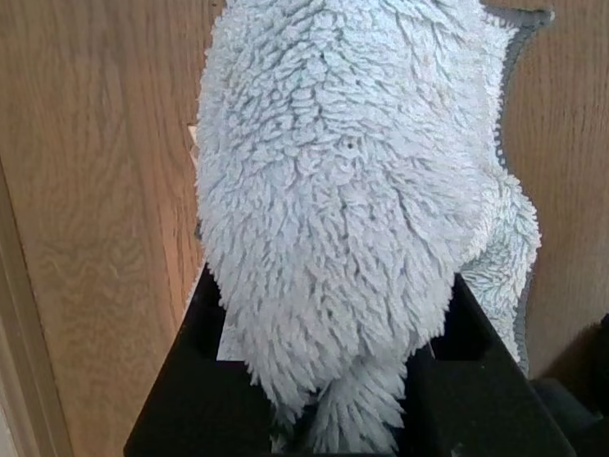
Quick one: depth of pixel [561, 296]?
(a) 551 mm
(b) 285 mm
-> a
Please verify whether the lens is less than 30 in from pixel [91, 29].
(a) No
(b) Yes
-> b
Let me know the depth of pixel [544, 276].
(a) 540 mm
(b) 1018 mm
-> a
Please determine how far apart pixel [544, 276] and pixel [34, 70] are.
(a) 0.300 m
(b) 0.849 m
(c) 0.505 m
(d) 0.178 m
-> c
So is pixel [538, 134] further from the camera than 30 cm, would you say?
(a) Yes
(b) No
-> a
